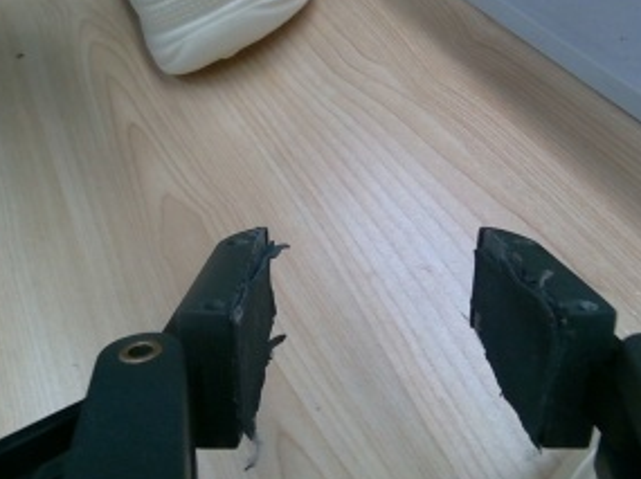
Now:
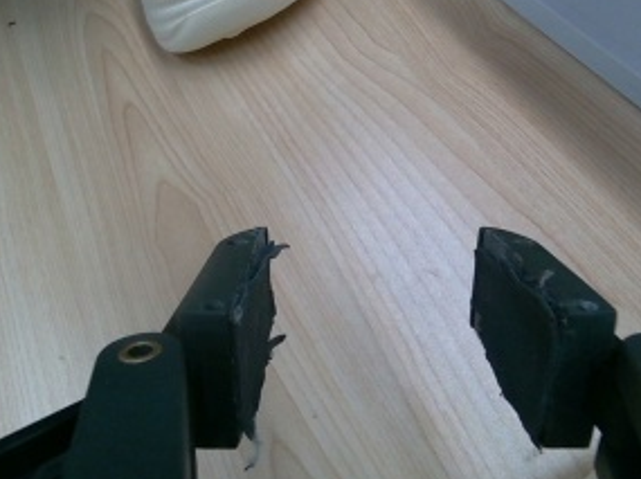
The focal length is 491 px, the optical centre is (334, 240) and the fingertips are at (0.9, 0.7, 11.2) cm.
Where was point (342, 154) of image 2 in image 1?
[336, 161]
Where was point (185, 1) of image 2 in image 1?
[183, 25]
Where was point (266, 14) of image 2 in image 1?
[259, 34]
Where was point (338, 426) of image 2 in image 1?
[340, 416]
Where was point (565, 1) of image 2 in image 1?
[540, 8]
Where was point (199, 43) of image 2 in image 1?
[197, 64]
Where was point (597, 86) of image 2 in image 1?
[574, 86]
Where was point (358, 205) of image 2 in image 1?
[352, 208]
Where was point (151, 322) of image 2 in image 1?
[157, 326]
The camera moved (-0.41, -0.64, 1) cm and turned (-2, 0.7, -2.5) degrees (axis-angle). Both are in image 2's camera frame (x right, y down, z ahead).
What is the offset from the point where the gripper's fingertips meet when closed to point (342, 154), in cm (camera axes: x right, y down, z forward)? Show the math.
Same point in image 1: (336, 161)
Lens distortion: small, but there's too little parallax to triangulate reliably
Depth by eye ≈ 22.0 cm
Right of the camera = (x - centre x) * depth / focal length = (342 - 334) * 22.0 / 491 = 0.4 cm
Down from the camera = (y - centre y) * depth / focal length = (154 - 240) * 22.0 / 491 = -3.9 cm
From the fingertips = (right, down, depth) - fingertips = (0.4, -3.9, 22.0) - (0.9, 0.7, 11.2) = (-0.5, -4.6, 10.8) cm
Between the fingers? no
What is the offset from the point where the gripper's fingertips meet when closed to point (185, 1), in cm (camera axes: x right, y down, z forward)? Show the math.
Same point in image 1: (183, 25)
Lens distortion: small
With the camera's turn undone = (183, 25) rotated by (2, -0.7, 2.5) degrees = (184, -3)
Parallax in y = -3 - 1 = -4 px, too small to triangulate
Depth by eye ≈ 24.4 cm
Right of the camera = (x - centre x) * depth / focal length = (185 - 334) * 24.4 / 491 = -7.4 cm
Down from the camera = (y - centre y) * depth / focal length = (1 - 240) * 24.4 / 491 = -11.9 cm
From the fingertips = (right, down, depth) - fingertips = (-7.4, -11.9, 24.4) - (0.9, 0.7, 11.2) = (-8.3, -12.6, 13.2) cm
Between the fingers? no
